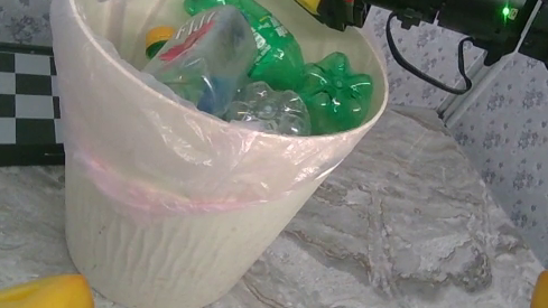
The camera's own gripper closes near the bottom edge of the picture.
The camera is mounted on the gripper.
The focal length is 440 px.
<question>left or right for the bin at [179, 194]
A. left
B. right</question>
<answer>A</answer>
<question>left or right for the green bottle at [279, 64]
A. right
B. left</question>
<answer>B</answer>
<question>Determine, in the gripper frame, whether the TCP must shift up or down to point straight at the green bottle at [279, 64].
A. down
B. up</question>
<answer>A</answer>
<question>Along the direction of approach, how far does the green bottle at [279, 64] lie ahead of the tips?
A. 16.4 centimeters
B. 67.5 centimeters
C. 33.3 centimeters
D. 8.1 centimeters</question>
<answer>C</answer>
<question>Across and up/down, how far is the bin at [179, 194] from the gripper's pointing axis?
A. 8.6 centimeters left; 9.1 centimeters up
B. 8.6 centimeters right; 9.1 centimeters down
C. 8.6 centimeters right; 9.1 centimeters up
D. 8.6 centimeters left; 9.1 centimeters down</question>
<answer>D</answer>
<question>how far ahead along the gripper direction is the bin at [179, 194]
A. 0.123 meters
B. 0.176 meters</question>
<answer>B</answer>
